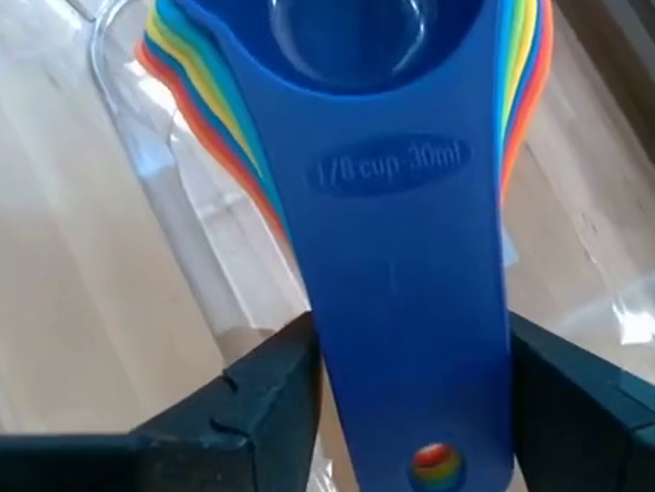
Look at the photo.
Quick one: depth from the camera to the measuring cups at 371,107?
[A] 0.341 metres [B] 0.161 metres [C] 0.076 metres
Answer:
C
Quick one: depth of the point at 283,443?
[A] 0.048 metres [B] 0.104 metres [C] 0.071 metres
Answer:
C
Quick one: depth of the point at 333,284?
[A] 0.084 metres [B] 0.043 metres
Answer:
A
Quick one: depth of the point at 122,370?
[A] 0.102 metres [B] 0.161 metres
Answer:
B
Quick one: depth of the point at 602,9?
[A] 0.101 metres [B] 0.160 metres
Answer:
B
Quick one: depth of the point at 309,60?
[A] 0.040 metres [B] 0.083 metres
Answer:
B
